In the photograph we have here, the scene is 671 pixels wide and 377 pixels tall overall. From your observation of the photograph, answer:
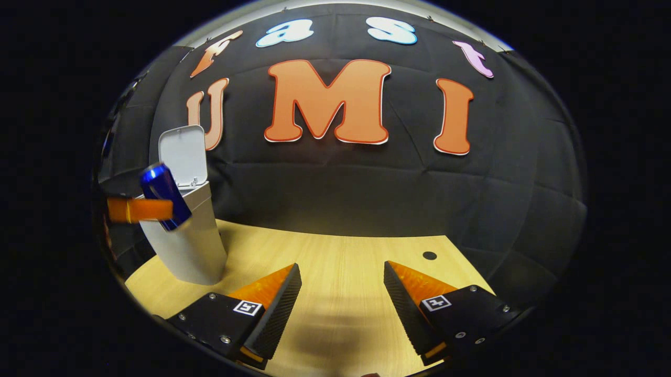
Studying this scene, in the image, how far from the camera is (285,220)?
574 millimetres

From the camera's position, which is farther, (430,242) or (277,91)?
(430,242)

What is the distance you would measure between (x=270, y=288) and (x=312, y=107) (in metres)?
0.45

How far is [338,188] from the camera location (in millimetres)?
497

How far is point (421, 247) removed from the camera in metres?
0.50

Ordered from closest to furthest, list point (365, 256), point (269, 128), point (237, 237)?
point (269, 128)
point (365, 256)
point (237, 237)

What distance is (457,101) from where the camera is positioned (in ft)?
1.14

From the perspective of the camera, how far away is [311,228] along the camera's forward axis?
58.1 cm

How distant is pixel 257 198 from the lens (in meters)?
0.54

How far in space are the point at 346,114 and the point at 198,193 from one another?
1.399 feet

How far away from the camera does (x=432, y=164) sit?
0.44 metres

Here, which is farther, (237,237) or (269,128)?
(237,237)

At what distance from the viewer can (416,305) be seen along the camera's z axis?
68 millimetres

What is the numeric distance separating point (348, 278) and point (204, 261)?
0.37 m

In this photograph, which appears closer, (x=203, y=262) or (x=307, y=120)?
(x=203, y=262)

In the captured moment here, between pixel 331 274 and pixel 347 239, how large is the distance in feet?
0.63

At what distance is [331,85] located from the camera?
364 mm

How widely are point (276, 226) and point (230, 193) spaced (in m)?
0.23

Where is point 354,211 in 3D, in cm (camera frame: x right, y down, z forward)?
(5.9, 6.8, 53.1)

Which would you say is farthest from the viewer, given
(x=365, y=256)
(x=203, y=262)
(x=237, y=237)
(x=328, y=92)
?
(x=237, y=237)

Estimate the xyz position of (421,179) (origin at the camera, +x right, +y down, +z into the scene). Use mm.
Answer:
(260, -46, 461)

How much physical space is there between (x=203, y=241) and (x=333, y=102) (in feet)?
1.68

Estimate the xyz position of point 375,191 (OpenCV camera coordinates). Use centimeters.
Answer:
(11.6, -0.4, 49.2)
